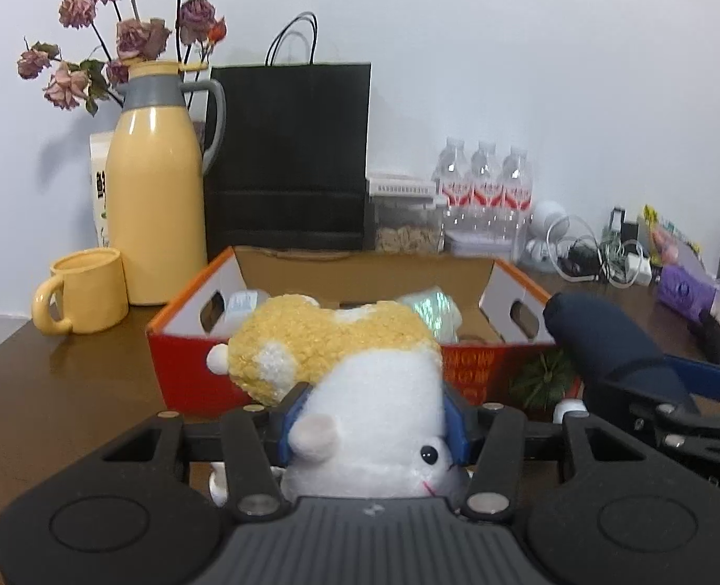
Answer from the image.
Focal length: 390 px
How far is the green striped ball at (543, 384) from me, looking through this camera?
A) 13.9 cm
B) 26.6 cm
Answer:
B
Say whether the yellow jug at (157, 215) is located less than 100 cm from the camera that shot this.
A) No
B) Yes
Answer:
B
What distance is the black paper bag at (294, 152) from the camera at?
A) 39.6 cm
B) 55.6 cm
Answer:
B
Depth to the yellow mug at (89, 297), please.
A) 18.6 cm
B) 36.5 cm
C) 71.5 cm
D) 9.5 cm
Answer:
B
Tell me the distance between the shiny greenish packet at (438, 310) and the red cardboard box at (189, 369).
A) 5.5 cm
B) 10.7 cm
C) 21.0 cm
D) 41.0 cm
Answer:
C
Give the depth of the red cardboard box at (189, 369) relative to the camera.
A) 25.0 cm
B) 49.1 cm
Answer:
A
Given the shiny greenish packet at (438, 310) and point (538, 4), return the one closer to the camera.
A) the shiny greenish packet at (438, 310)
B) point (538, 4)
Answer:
A
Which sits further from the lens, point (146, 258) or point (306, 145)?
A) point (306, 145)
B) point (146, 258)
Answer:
A
